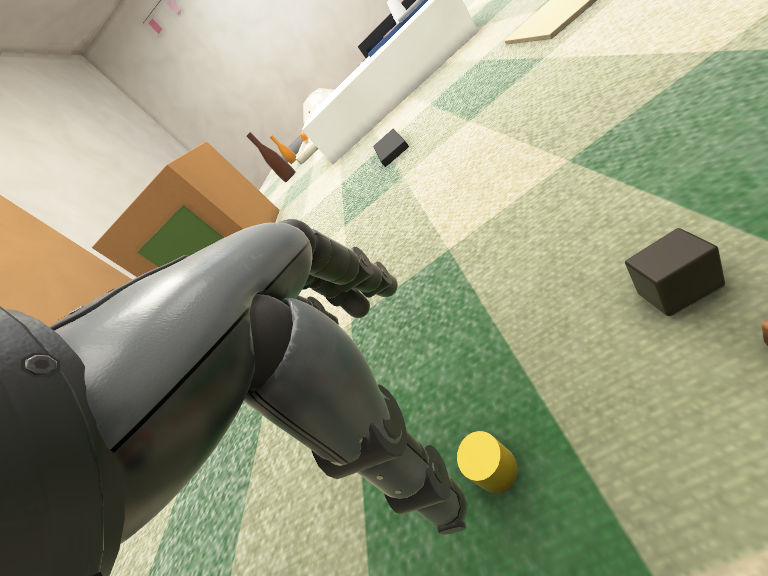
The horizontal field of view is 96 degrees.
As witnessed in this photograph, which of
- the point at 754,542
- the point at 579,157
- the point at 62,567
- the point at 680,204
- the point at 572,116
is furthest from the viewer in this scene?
the point at 572,116

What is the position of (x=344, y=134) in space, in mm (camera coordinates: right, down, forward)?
(-136, -528, 1191)

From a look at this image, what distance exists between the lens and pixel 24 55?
11.372 ft

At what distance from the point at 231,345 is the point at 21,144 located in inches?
164.25

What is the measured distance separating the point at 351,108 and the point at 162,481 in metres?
1.263

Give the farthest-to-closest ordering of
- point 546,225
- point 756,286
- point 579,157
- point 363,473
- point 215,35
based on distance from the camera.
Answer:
point 215,35 > point 579,157 > point 546,225 > point 756,286 > point 363,473

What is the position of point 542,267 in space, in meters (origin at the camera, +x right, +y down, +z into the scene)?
(0.135, -0.017, 0.295)

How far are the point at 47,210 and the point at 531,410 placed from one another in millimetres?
3664

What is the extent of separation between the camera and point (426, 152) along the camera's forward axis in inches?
26.50

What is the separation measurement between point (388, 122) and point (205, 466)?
101.2cm

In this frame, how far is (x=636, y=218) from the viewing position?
0.869ft

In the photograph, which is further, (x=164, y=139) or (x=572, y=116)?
(x=164, y=139)

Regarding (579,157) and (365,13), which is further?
(365,13)

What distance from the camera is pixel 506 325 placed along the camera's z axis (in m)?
0.280

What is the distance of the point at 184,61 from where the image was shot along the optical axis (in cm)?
443.8

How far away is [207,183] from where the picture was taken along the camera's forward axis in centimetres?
102.2

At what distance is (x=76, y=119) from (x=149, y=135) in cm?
94.6

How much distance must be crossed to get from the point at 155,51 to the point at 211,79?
26.31 inches

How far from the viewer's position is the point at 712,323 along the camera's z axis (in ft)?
0.622

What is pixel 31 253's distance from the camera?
2.196 meters

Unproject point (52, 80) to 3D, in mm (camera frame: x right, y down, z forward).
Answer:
(-3422, -2142, 3576)

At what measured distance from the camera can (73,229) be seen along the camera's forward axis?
272.7cm
